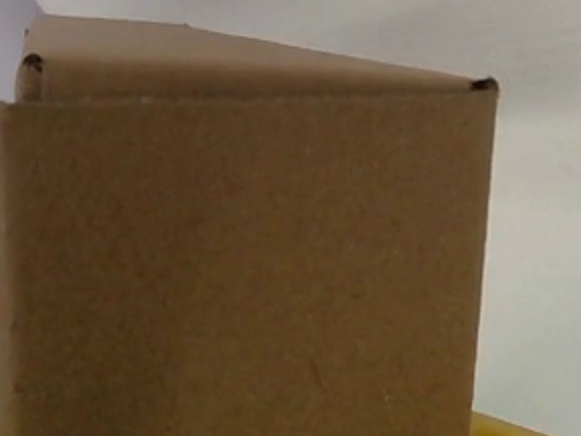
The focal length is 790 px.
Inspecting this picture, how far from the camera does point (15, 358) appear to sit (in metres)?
0.06

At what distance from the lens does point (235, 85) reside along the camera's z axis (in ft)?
0.21

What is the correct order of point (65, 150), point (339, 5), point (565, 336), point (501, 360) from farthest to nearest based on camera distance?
point (501, 360)
point (565, 336)
point (339, 5)
point (65, 150)

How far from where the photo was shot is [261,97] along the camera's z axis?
0.204 ft

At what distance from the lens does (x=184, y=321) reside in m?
0.06

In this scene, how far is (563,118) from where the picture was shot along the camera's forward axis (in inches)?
8.45

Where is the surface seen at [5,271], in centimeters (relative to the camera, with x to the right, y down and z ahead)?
(-2.2, 0.4, 6.1)

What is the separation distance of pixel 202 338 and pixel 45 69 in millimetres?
25

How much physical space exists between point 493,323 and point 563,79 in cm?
18.6

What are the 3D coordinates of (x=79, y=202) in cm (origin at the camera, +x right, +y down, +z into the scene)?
(-1.6, -0.1, 6.0)

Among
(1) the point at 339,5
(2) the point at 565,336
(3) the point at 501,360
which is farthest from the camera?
(3) the point at 501,360

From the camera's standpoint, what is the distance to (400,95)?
2.53 inches

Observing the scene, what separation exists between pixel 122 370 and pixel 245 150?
20 mm

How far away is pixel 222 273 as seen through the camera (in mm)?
64

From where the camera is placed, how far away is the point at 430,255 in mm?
68

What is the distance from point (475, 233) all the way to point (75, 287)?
0.110 feet

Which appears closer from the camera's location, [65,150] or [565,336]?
[65,150]

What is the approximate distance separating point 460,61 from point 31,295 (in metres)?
0.19

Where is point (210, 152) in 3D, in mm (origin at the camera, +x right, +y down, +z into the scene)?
(-6, -5, 61)

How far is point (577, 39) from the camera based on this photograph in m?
0.19

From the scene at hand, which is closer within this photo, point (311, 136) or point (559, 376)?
point (311, 136)
